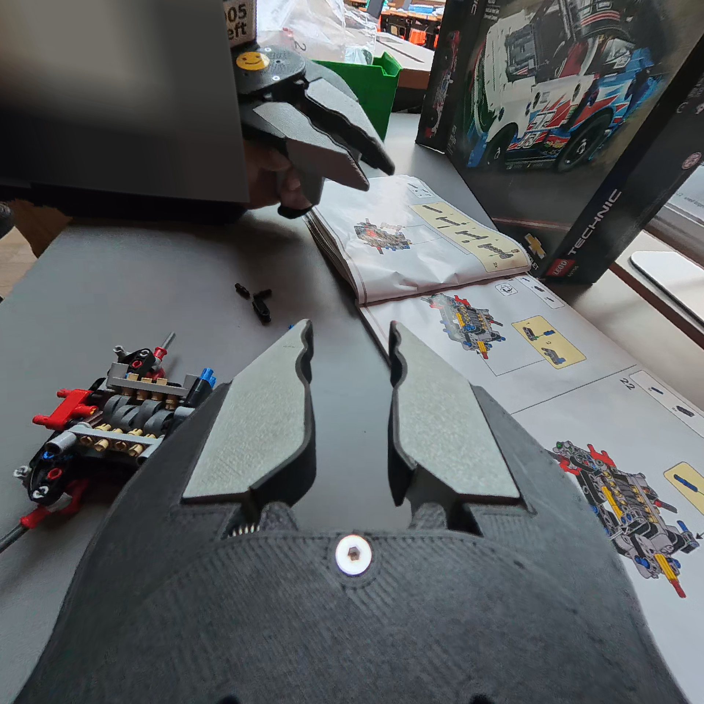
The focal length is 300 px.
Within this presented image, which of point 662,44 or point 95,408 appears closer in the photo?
point 95,408

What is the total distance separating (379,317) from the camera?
0.814 ft

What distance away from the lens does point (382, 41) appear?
1027 mm

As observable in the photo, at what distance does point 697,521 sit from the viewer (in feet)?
0.54

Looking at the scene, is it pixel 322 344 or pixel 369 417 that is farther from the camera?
pixel 322 344

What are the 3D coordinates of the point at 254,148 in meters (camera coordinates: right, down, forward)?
(-0.080, -0.166, 0.241)

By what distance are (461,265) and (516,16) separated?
0.33 metres

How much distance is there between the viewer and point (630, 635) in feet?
0.15

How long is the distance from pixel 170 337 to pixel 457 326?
0.22m

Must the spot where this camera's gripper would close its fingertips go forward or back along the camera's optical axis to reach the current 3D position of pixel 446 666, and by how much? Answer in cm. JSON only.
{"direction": "back", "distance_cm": 11.4}

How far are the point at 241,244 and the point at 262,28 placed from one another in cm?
49.1

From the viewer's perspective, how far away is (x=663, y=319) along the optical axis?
0.28m

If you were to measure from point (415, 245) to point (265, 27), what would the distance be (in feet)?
1.74

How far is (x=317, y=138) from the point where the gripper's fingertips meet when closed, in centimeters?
14.3

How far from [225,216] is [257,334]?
18.4 cm

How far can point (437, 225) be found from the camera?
1.162ft

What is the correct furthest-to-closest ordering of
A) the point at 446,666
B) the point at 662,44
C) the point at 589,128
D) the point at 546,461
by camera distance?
the point at 589,128
the point at 662,44
the point at 546,461
the point at 446,666

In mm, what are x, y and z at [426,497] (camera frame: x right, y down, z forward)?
(17, 34, 68)

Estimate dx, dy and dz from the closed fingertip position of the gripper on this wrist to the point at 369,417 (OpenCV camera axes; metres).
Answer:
(0.012, 0.057, 0.040)

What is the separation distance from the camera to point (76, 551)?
13.7 cm

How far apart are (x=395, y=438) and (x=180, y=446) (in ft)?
0.18

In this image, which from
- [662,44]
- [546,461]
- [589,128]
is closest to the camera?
[546,461]

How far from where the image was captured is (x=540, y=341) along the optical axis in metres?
0.24

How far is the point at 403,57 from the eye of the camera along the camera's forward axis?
2.625 feet

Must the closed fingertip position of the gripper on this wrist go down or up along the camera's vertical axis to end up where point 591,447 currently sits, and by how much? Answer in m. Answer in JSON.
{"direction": "down", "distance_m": 0.075}

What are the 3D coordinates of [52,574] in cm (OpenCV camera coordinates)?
(-13.3, 9.9, 13.1)
